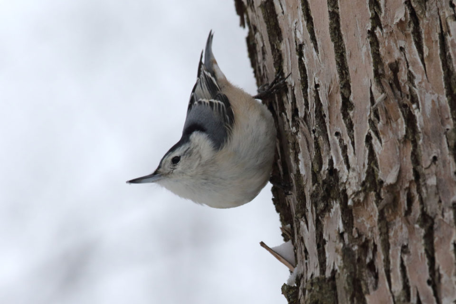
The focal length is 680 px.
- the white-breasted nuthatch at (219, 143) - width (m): 0.057
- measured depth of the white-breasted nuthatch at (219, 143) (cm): 40.5
